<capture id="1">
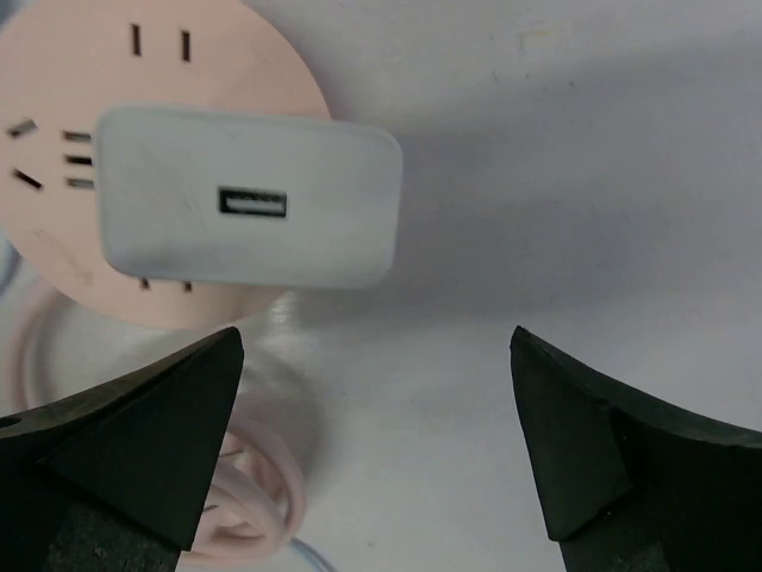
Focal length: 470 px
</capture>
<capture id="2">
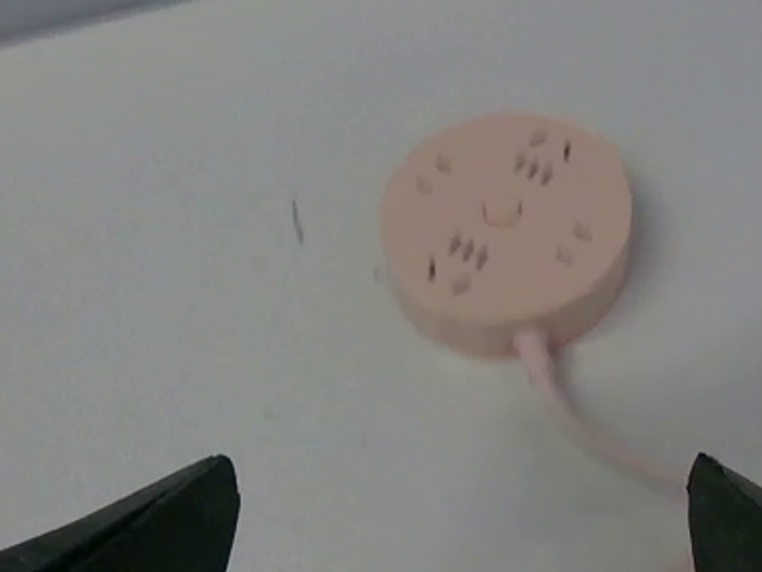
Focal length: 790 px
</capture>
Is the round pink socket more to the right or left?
Right
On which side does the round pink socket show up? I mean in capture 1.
Left
